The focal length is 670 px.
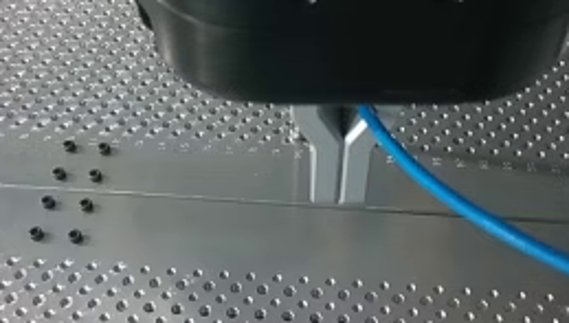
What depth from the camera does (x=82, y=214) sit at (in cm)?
53.5

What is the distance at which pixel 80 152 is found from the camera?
575 millimetres

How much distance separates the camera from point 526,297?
1.613 feet

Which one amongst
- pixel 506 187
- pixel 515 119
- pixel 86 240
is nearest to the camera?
pixel 86 240

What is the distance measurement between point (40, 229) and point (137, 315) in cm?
11.2

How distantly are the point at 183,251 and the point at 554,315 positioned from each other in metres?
0.278

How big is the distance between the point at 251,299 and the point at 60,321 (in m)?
0.135

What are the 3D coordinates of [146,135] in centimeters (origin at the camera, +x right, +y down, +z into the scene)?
(-12.2, -2.3, 59.0)

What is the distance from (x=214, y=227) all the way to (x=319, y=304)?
105 mm

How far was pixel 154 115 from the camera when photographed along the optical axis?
60.5 centimetres

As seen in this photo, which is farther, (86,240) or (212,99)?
(212,99)

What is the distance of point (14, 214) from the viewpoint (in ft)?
1.751

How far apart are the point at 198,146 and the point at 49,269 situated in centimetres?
16.0

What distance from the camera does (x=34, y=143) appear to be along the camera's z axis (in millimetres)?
581

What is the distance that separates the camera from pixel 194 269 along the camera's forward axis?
0.504 metres

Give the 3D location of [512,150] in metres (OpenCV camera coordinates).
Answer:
(0.200, -0.010, 0.583)

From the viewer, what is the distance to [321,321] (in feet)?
1.567

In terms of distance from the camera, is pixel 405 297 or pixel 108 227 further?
pixel 108 227

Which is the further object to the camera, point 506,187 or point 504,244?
point 506,187

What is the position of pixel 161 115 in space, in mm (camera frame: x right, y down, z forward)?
(-112, -42, 605)

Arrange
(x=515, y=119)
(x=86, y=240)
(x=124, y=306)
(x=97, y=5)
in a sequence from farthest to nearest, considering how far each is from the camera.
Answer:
(x=97, y=5)
(x=515, y=119)
(x=86, y=240)
(x=124, y=306)

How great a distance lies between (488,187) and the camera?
21.91 inches

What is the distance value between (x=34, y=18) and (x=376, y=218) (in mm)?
413
